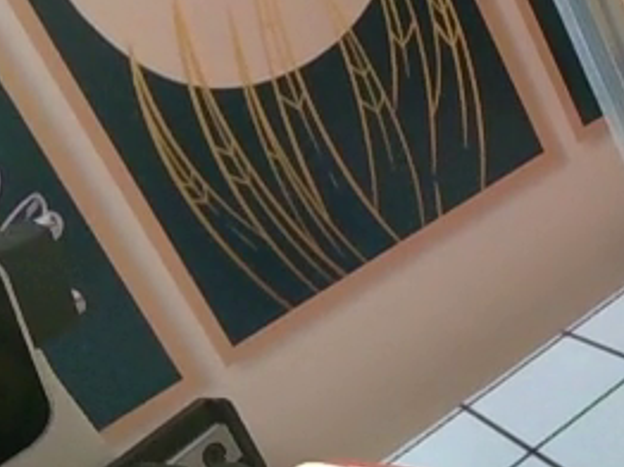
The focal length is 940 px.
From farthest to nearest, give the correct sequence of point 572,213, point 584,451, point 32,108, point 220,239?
point 572,213
point 220,239
point 32,108
point 584,451

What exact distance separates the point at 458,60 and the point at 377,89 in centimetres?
7.5

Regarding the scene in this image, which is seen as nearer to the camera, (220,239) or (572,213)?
(220,239)

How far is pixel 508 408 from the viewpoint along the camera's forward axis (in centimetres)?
66.8

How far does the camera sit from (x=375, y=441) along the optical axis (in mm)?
771

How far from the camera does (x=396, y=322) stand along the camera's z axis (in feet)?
2.524

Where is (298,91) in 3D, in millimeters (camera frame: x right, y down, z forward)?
(-8, -109, 729)

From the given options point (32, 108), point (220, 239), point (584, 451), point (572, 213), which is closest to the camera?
point (584, 451)

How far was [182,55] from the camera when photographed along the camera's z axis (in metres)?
0.702

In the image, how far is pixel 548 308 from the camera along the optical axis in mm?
806

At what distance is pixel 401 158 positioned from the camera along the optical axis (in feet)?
2.485

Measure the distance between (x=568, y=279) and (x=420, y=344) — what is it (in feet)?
0.486

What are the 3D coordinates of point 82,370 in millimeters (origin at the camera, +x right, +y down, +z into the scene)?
(-162, 98, 706)

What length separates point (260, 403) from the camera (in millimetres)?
744

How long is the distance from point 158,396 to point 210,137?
197 millimetres

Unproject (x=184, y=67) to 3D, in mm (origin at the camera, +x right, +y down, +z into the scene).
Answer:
(-91, -121, 702)

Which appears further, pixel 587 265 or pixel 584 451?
pixel 587 265

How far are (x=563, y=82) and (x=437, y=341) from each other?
0.248m

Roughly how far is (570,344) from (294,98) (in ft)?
0.928

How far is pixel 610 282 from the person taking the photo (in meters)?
0.823

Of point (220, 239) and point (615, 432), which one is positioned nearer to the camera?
point (615, 432)

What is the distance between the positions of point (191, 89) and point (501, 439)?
0.336 meters

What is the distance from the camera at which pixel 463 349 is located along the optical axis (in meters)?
0.786
